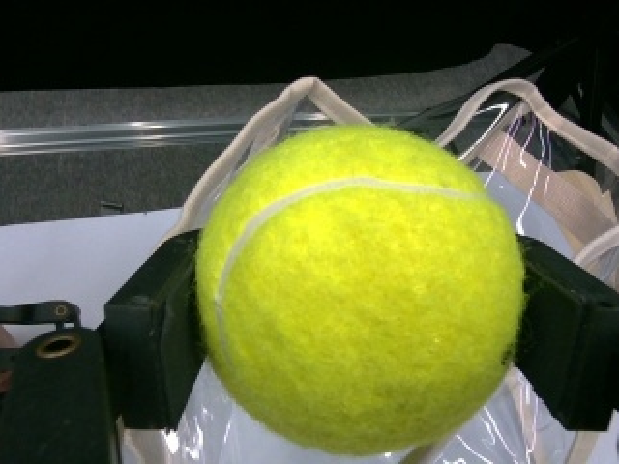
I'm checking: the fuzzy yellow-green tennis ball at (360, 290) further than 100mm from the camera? no
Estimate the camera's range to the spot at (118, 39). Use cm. 107.9cm
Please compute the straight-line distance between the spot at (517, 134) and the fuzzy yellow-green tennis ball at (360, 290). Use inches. 11.7in
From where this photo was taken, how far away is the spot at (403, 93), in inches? 52.2in
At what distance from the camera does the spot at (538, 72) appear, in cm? 132.1cm
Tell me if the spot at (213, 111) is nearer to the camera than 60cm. no
